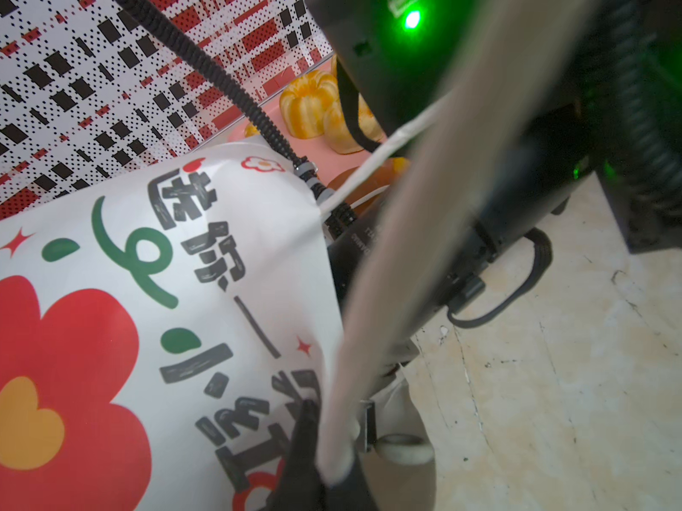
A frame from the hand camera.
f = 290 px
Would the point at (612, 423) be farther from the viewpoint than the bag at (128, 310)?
Yes
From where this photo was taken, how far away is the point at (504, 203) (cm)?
~10.9cm
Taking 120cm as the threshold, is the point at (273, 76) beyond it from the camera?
No
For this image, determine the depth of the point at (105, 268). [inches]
~4.4in
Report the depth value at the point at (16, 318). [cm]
~10.6cm
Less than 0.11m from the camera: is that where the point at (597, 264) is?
No
